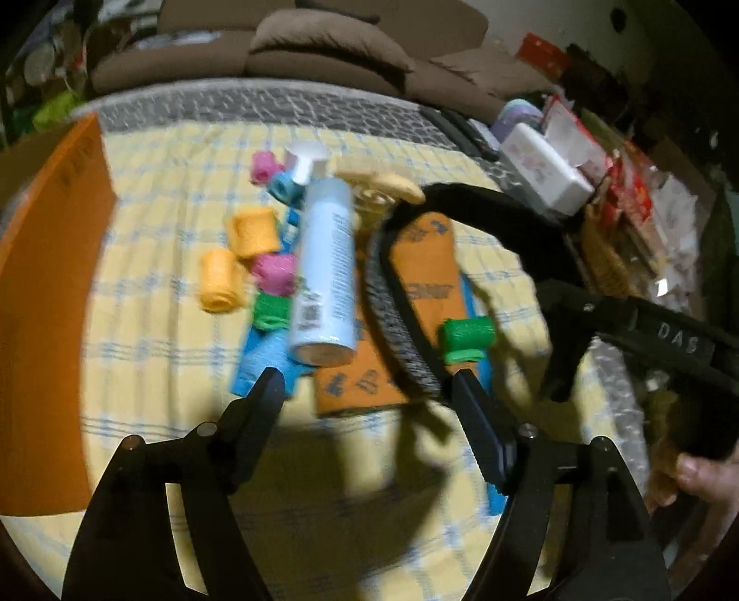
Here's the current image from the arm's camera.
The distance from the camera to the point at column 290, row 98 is 36 cm.
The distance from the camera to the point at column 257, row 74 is 65 cm.
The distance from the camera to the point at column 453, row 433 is 17 cm.
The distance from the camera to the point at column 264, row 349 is 14 cm.
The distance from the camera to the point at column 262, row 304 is 15 cm.
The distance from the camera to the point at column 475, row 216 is 17 cm.
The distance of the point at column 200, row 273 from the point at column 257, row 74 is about 87 cm.
